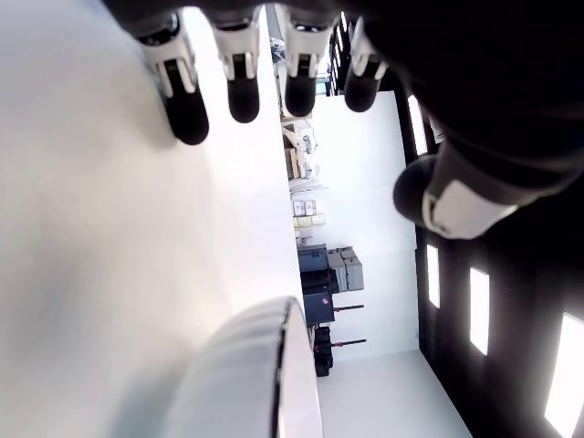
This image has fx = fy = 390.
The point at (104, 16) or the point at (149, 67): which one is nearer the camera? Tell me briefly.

That would be the point at (104, 16).

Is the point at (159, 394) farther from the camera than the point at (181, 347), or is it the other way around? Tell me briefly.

It would be the point at (181, 347).

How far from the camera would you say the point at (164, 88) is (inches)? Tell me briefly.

Close to 4.8 inches.

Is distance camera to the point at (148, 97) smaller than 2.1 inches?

no

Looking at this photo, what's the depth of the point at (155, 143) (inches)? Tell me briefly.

The camera is 4.8 inches from the point at (155, 143).

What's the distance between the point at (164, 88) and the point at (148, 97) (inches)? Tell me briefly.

Best guess: 0.4 inches.

